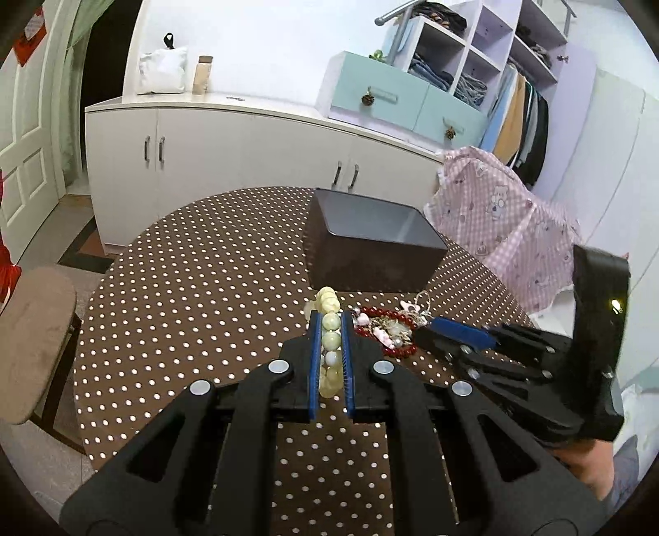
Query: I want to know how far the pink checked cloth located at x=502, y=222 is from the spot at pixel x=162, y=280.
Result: ~920 mm
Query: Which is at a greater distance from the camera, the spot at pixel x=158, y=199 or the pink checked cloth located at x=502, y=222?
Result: the spot at pixel x=158, y=199
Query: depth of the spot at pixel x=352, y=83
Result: ~795 mm
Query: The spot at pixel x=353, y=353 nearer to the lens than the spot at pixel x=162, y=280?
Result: yes
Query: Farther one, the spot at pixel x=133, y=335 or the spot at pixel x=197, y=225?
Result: the spot at pixel x=197, y=225
